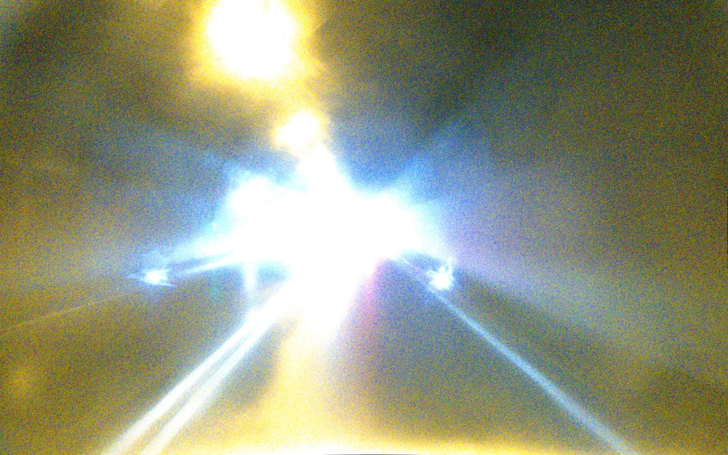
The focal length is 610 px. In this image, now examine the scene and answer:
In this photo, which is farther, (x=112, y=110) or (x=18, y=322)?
(x=112, y=110)

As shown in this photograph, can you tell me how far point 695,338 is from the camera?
6315mm

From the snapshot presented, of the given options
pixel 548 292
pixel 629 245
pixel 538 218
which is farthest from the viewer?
pixel 538 218

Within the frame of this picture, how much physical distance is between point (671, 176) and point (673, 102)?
80 centimetres

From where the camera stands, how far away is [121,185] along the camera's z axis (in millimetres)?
17716

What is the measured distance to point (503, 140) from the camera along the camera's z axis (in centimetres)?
1473

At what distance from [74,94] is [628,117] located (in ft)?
38.2

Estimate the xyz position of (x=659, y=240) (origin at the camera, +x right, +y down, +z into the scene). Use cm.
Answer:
(344, 19, 728)

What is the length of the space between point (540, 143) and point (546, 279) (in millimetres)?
2561

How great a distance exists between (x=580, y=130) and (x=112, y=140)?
1247cm

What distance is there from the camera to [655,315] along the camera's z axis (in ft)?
23.6

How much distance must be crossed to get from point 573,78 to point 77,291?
11.4 m

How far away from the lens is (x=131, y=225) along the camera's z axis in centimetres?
1861

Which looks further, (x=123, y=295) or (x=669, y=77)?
(x=123, y=295)

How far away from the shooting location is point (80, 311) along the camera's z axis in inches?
449

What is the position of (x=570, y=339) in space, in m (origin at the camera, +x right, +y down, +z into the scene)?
(2.59, 1.43, 7.90)

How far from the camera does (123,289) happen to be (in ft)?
45.2

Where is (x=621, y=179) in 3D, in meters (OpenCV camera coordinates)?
(3.41, -0.57, 8.30)

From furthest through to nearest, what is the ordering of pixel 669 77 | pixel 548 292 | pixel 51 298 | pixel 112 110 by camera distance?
1. pixel 112 110
2. pixel 51 298
3. pixel 548 292
4. pixel 669 77

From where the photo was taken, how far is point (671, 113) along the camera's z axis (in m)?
7.02

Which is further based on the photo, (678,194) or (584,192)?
(584,192)

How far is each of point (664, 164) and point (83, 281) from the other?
43.7 feet

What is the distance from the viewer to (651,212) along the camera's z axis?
7.56m
